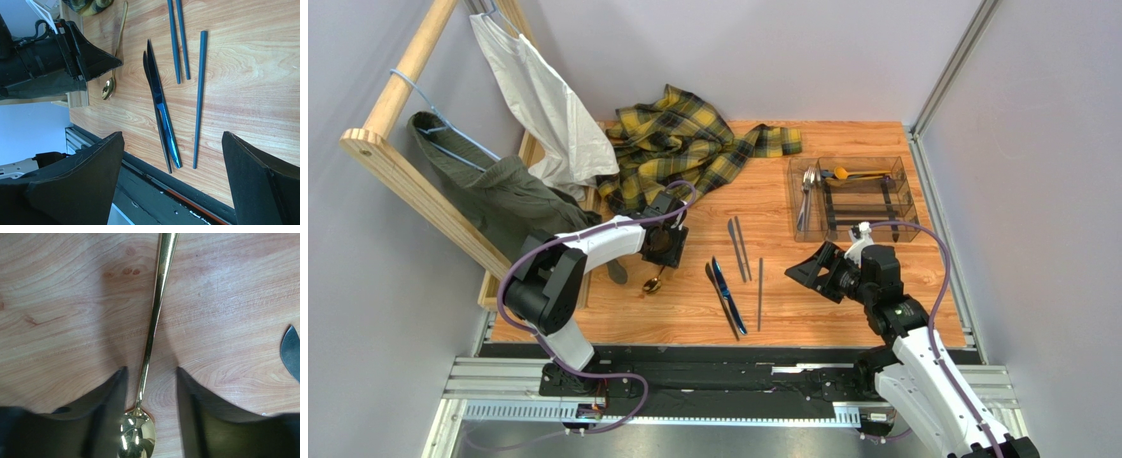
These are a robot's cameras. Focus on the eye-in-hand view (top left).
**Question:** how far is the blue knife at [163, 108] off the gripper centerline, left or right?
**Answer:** About 0.015 meters to the left, I think.

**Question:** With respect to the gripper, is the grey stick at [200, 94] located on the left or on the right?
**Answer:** My answer: right.

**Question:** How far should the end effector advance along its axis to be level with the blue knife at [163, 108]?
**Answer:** 0.129 meters more.

